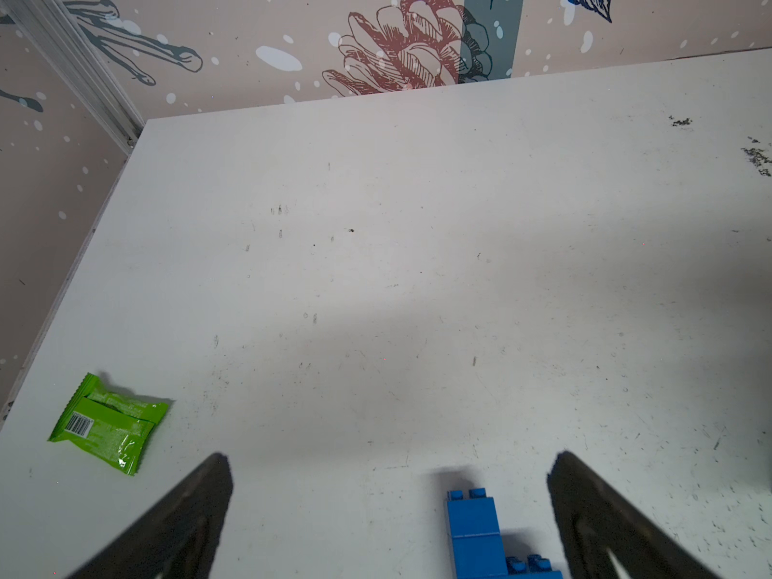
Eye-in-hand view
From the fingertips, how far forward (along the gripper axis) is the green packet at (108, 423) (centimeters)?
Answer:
13.1
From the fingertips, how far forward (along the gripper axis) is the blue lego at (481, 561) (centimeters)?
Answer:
4.4
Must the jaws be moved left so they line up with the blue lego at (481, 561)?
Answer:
No
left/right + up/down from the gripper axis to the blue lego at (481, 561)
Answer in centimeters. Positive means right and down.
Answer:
5.8, 14.7
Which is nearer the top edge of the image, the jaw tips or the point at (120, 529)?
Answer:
The jaw tips
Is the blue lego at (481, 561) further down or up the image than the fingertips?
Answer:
Down
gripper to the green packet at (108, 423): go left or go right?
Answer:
left
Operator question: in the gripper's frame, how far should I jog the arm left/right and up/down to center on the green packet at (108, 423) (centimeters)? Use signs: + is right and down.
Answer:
-23.4, 13.3
